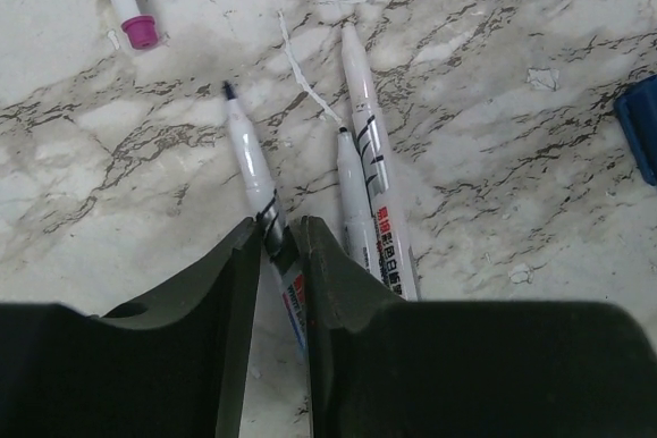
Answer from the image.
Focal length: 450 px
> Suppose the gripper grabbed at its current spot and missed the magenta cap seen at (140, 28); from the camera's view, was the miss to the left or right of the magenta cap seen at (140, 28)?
right
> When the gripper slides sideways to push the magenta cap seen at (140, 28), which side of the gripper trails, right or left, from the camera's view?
right
